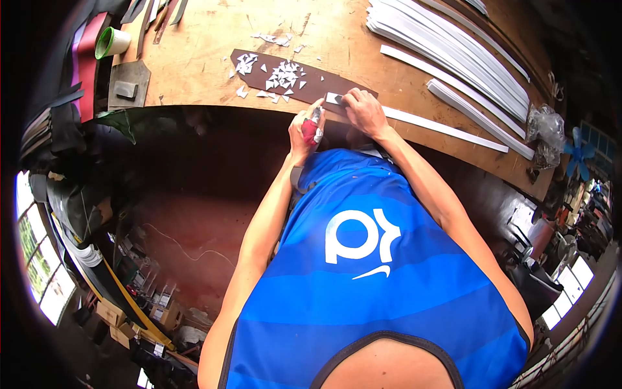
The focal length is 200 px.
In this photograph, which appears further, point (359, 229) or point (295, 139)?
point (295, 139)

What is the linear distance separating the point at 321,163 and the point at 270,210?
0.555ft

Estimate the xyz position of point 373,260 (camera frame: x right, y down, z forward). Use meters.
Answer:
(0.064, 0.081, 0.233)

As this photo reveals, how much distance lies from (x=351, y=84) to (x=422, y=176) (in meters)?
0.299

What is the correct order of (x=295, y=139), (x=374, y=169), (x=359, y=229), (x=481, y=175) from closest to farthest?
(x=359, y=229) → (x=374, y=169) → (x=295, y=139) → (x=481, y=175)

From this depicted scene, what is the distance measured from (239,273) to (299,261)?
0.134m

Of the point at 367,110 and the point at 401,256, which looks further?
the point at 367,110

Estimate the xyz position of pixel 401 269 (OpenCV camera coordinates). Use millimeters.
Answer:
(92, 87, 208)

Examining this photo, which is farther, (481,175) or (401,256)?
(481,175)

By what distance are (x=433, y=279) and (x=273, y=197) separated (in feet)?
1.074

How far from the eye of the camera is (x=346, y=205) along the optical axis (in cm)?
29.5

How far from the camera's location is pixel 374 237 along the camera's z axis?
0.842 feet

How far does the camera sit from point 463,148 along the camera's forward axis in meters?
0.544

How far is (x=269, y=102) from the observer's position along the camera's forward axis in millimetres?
479

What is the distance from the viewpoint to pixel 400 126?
20.31 inches

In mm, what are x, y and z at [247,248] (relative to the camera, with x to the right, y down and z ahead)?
(-139, 100, 345)

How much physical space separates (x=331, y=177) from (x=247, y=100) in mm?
333

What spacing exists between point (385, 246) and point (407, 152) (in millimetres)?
226

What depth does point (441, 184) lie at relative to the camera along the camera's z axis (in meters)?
0.326

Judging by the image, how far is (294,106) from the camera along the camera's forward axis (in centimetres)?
49.3

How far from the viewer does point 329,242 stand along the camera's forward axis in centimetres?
25.5

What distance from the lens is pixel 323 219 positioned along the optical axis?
28.9 cm

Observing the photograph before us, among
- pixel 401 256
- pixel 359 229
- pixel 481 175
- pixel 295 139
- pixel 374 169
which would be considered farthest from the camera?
pixel 481 175
